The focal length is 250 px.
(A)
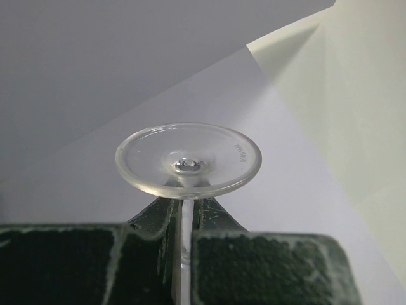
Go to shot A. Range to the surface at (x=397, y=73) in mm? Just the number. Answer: 830
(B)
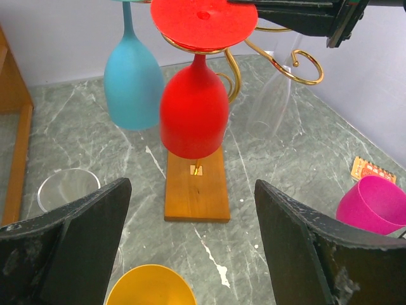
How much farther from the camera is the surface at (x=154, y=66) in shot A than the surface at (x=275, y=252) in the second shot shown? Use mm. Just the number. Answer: 553
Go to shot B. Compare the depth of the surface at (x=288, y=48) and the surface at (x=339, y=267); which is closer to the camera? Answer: surface at (x=339, y=267)
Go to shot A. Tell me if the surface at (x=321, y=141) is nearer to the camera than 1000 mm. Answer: yes
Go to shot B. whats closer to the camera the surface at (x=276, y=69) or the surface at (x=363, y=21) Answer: surface at (x=363, y=21)
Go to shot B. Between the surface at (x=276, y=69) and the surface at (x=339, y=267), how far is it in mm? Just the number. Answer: 924
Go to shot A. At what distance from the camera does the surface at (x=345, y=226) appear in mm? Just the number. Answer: 707
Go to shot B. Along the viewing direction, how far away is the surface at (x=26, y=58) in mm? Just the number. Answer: 577
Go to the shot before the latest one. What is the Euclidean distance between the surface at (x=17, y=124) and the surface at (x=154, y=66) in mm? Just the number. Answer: 359
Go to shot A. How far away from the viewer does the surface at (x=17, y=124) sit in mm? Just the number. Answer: 580
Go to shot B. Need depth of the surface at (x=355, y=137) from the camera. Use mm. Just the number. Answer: 717
